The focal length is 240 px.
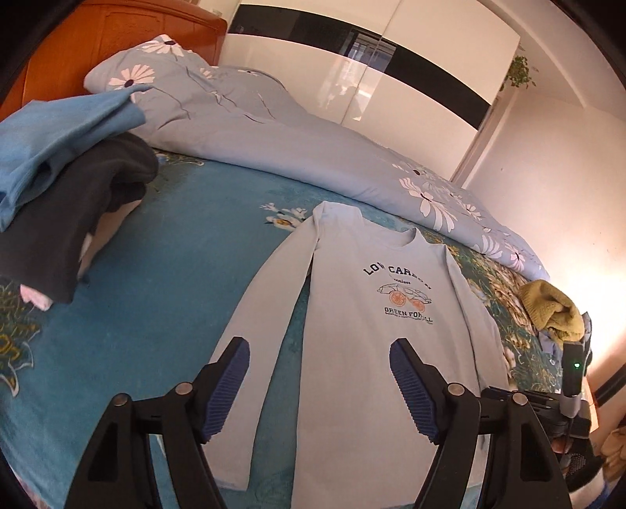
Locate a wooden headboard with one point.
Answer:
(117, 39)

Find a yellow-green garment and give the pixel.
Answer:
[552,309]

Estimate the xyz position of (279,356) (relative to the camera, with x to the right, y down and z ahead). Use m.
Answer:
(-0.036, 0.079, 0.224)

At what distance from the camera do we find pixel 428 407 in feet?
0.221

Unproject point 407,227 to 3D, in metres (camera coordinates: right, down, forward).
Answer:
(0.227, -0.118, 0.564)

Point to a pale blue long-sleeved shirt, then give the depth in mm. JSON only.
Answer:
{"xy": [368, 313], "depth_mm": 304}

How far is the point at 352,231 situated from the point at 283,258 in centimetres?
17.0

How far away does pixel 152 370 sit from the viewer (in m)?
0.164

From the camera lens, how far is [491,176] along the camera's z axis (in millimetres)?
2424

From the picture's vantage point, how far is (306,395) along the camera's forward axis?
202 millimetres

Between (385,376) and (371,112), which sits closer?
(385,376)

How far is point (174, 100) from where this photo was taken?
43.6cm

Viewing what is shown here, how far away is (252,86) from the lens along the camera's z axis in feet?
2.558

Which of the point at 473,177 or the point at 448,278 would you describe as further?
the point at 473,177

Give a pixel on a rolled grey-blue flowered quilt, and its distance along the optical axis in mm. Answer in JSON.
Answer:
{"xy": [243, 118], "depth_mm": 622}

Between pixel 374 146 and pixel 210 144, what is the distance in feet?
2.892

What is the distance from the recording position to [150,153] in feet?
0.697

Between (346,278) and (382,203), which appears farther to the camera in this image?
(382,203)

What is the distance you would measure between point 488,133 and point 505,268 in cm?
320.5

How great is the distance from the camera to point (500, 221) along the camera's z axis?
220.9 centimetres

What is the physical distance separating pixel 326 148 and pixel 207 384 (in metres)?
0.715

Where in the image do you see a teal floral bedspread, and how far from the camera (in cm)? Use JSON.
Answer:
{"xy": [164, 251], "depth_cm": 26.3}
